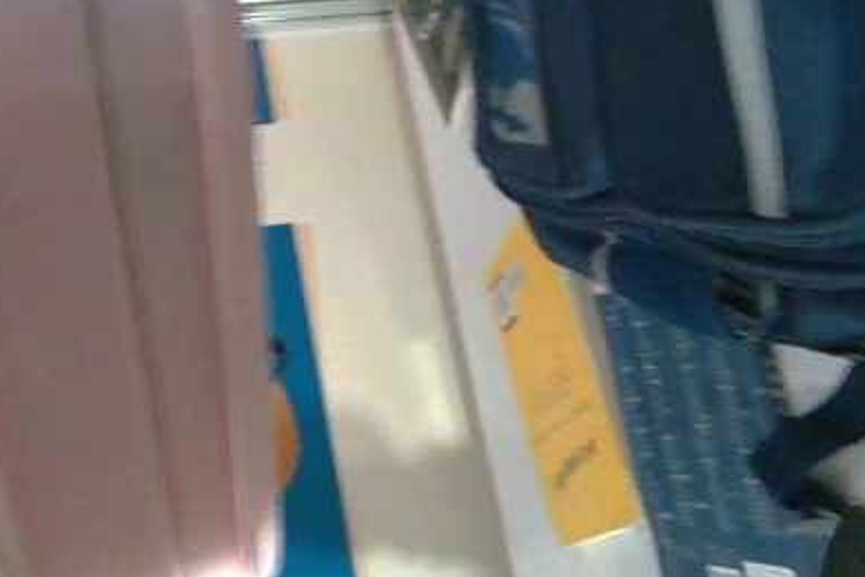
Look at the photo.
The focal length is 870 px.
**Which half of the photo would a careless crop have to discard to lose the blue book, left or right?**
right

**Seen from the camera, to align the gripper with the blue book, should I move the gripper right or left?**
right

